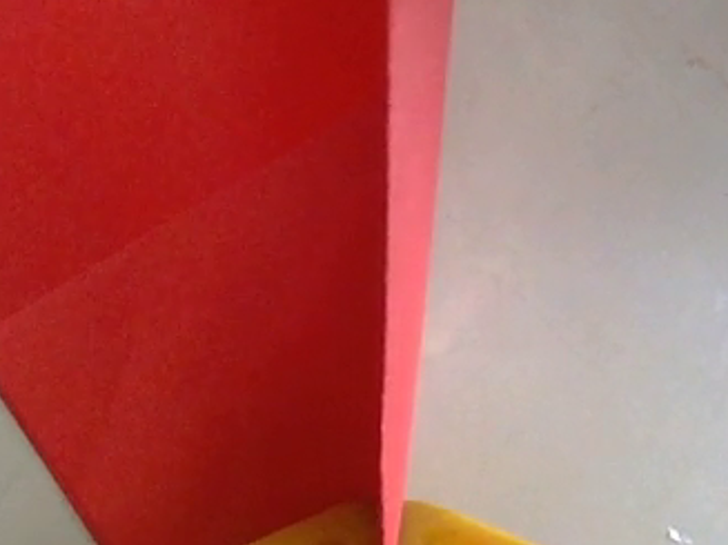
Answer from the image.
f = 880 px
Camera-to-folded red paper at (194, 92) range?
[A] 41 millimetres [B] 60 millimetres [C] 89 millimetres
[C] 89 millimetres
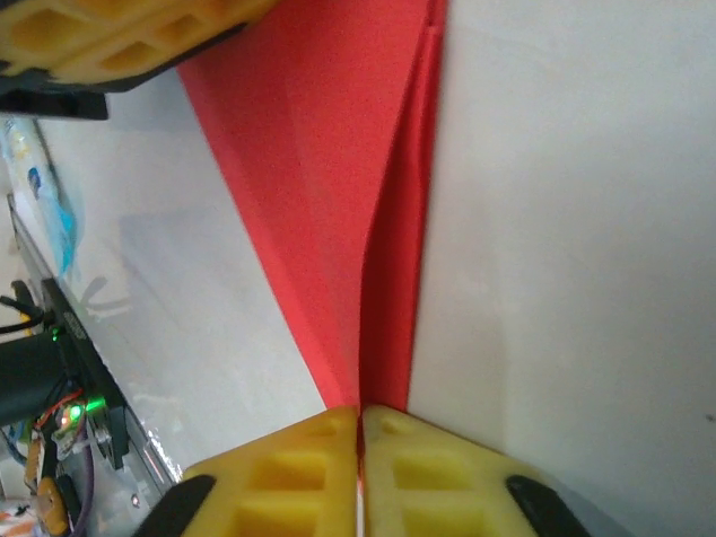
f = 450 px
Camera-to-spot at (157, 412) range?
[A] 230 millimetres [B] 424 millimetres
[A] 230 millimetres
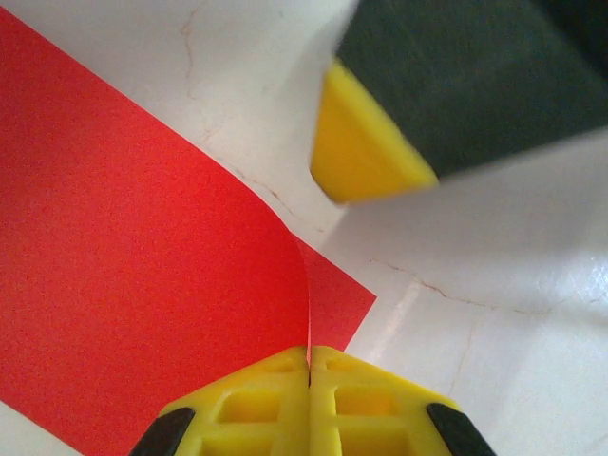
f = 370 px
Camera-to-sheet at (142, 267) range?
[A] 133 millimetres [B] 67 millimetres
[A] 133 millimetres
